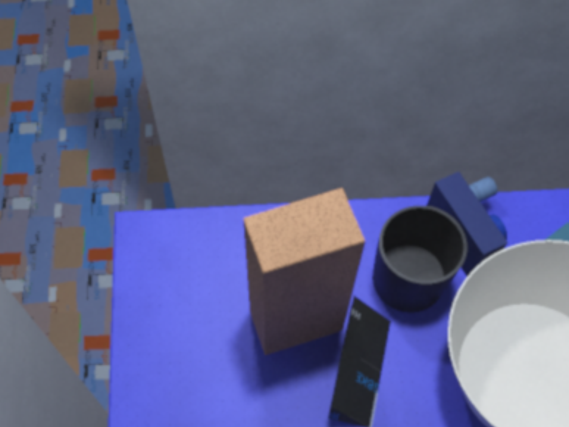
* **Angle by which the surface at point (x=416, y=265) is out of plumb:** 90 deg
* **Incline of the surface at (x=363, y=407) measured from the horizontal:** 47 deg
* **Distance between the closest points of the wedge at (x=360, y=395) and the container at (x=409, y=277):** 0.012 m
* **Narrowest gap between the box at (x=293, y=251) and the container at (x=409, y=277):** 0.036 m
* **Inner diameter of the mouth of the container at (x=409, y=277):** 0.064 m
